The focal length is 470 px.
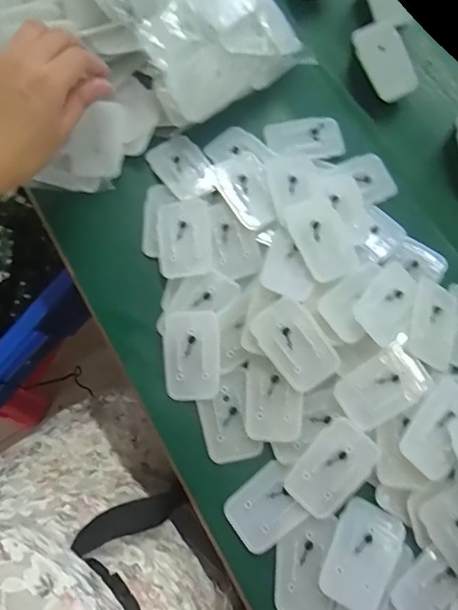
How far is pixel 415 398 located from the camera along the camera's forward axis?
0.35 meters

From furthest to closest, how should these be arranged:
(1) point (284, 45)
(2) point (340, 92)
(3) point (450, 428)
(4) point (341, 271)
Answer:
(2) point (340, 92), (1) point (284, 45), (4) point (341, 271), (3) point (450, 428)

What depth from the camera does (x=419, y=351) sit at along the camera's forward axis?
36.1 cm

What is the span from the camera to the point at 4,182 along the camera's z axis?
337 millimetres

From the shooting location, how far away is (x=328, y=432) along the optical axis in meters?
0.35

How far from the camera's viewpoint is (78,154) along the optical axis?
411mm

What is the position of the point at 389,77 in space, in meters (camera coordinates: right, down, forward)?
(0.147, -0.209, 0.431)

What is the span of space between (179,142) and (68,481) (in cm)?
33.1

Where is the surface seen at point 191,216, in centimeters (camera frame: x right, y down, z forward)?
(-3.2, -7.6, 40.3)

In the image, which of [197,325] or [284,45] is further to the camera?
[284,45]

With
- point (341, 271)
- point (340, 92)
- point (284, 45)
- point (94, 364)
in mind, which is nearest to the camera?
point (341, 271)

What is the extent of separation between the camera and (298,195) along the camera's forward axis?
1.296 feet

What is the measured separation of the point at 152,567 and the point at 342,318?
23.3 centimetres

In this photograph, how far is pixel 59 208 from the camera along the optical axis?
0.42 m

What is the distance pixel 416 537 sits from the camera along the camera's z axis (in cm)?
34.3

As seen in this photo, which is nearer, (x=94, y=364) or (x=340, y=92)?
(x=340, y=92)

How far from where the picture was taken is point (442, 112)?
1.493 ft

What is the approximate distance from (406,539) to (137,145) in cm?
38.7

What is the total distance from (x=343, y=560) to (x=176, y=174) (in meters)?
0.34

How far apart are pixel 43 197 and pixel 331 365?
0.29m

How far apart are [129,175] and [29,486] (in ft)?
0.97

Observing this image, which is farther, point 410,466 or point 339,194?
point 339,194

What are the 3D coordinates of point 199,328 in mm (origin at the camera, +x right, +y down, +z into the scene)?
(-24, 19, 379)
